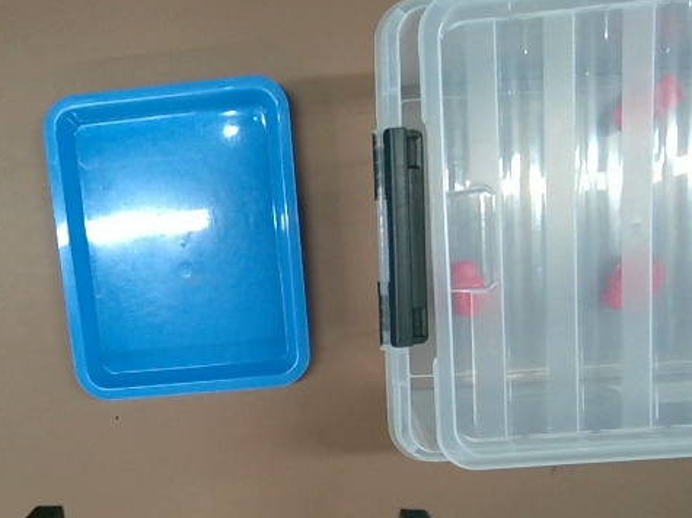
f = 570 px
Operator: Would the empty blue tray near x=184, y=236 go between two walls 0.43 m apart? Reply YES or NO.
Robot: YES
Operator: which one is more distant the red block near x=466, y=284 or the empty blue tray near x=184, y=236
Robot: the empty blue tray
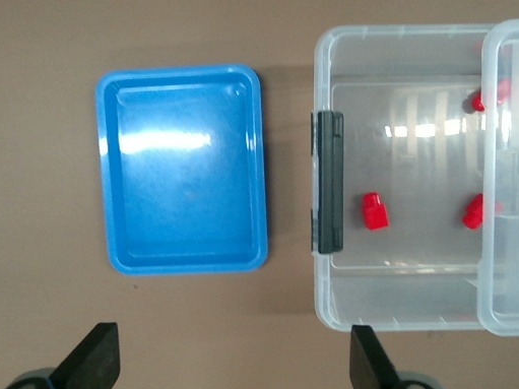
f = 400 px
Operator: Would the red block near x=375, y=211 go between two walls 0.02 m apart? Reply YES or NO.
Robot: NO
